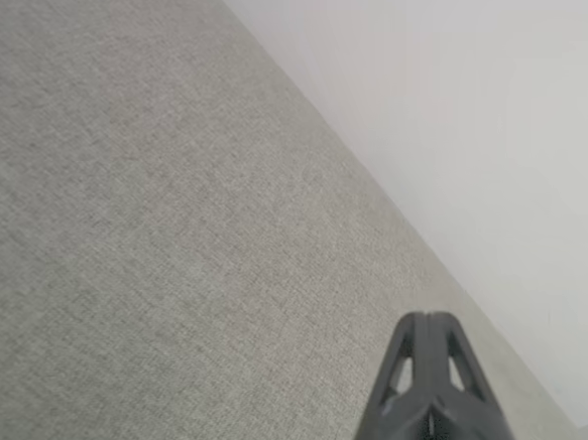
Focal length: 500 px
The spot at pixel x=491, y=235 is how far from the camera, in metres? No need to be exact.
Roughly 0.64 metres.

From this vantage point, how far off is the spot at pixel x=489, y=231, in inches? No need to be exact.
25 inches, roughly.

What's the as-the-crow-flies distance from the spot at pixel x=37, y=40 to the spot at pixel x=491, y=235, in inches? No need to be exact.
About 22 inches, straight-line.

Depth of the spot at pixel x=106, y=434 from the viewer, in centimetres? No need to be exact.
It's roughly 18 centimetres from the lens.

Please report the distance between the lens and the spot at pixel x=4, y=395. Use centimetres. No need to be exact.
I'd estimate 17 centimetres.

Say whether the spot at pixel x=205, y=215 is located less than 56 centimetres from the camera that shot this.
Yes

